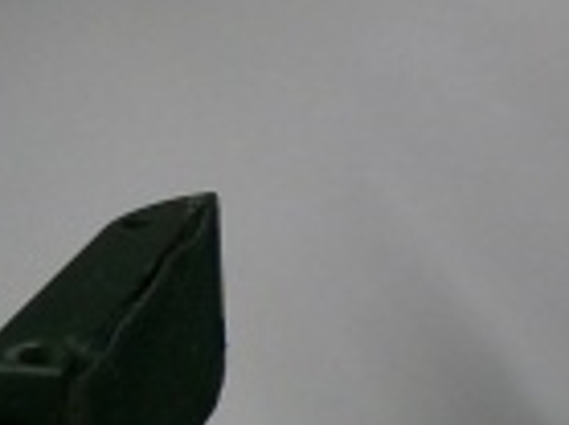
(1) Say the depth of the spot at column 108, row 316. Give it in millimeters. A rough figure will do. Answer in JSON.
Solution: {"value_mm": 76}
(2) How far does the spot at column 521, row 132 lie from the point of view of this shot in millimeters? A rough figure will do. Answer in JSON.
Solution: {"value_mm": 191}
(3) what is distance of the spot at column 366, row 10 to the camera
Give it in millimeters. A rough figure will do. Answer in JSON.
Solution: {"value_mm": 226}
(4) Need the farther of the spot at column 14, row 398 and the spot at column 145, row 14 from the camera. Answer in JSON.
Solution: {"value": "spot at column 145, row 14"}
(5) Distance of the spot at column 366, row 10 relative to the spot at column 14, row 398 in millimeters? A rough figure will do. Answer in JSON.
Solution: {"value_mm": 174}
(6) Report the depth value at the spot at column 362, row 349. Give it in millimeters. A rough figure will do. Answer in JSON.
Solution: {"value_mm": 174}
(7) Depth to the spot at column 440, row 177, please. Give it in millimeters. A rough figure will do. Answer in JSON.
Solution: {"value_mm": 191}
